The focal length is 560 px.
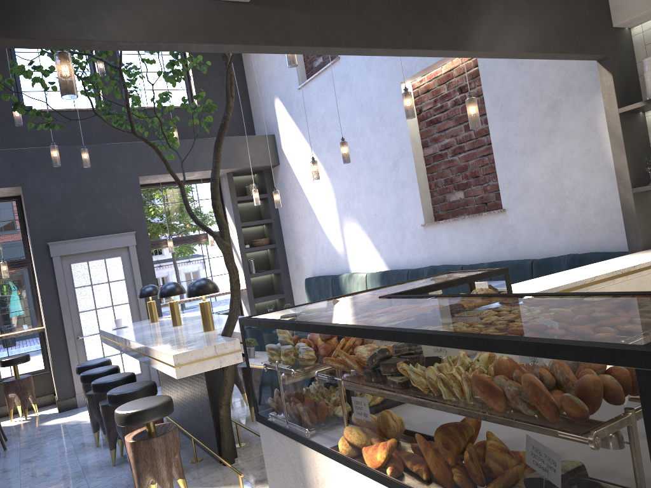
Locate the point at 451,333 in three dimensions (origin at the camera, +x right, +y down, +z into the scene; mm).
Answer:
(279, 187, 1248)

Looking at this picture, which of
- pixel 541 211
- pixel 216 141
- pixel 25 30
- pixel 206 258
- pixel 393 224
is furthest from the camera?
pixel 206 258

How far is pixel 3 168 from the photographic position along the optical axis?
7284 millimetres

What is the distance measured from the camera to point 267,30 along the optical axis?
2.60 m

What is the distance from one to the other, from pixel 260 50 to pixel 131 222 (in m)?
5.90

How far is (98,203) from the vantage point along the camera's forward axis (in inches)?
307

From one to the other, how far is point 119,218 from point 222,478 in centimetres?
485

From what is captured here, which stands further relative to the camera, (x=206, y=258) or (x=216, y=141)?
(x=206, y=258)

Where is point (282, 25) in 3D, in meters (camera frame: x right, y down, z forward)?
(-0.20, -1.05, 2.65)

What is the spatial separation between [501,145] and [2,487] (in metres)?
5.26

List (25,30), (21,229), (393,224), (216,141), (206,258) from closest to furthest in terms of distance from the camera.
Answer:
(25,30) → (216,141) → (393,224) → (21,229) → (206,258)

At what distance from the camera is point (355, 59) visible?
6920 mm

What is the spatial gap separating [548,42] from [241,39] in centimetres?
207

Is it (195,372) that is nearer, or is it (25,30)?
(25,30)

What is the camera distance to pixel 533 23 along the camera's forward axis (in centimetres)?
349

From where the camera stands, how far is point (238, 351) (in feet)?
11.9

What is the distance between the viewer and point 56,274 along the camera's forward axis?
293 inches

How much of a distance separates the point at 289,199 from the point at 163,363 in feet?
18.4

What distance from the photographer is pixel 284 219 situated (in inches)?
368

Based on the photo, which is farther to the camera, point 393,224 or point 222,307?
point 222,307

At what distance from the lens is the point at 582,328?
3.60 ft

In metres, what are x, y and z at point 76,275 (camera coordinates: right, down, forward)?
(-3.35, 0.35, 7.60)

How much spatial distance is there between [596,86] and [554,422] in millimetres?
3937
